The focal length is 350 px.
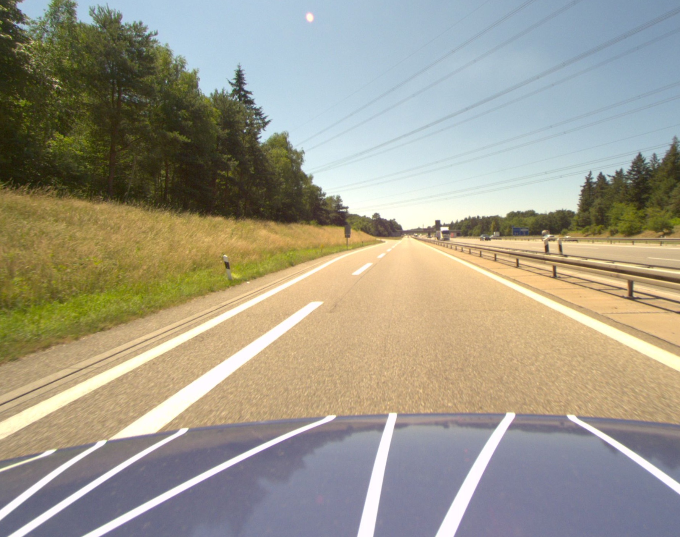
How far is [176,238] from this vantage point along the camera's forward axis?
1671cm

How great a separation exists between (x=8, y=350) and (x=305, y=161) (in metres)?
58.1

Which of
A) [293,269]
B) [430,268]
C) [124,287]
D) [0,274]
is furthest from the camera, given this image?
[293,269]

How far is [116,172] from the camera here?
28437mm

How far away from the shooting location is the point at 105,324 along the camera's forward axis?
288 inches

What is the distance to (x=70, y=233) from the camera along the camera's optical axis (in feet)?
38.0

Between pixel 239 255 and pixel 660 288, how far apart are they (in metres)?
17.3

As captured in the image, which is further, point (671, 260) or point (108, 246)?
point (671, 260)

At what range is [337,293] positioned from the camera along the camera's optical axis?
10.7 metres

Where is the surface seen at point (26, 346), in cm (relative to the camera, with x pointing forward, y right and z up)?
(609, -453, -112)

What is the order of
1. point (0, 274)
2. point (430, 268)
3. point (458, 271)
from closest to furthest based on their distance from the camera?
point (0, 274)
point (458, 271)
point (430, 268)

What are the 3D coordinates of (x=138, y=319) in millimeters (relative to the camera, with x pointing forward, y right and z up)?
(7923, -3972, -977)

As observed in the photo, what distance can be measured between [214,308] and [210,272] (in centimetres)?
450

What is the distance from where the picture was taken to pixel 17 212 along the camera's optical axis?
11849mm

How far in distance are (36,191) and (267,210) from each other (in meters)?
31.3

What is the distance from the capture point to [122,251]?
1223cm

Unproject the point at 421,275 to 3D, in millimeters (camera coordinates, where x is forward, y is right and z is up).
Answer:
(13966, 3426, -282)

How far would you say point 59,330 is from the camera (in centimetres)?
698

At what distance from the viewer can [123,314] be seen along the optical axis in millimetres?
8161

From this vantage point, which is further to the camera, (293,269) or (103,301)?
(293,269)

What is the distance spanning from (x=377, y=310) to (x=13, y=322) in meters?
6.41

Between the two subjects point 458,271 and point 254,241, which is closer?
point 458,271

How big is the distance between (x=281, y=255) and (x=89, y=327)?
15.9m
